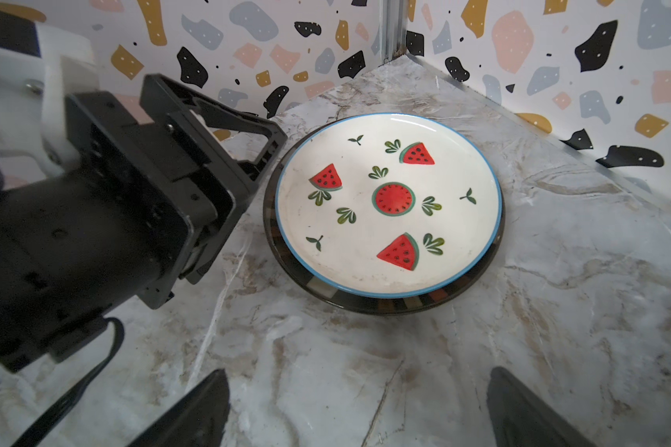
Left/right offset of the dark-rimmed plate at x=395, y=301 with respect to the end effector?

The left/right displacement of the dark-rimmed plate at x=395, y=301 relative to the tool tip is 2.9 centimeters to the right.

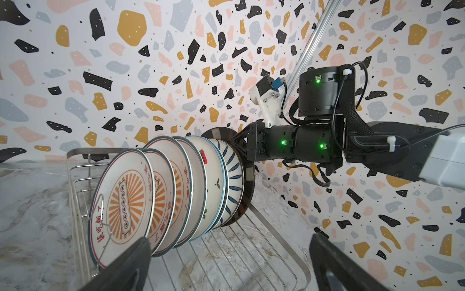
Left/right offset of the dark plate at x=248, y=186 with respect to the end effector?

The left/right displacement of the dark plate at x=248, y=186 relative to the tool tip is 4.4 centimeters to the right.

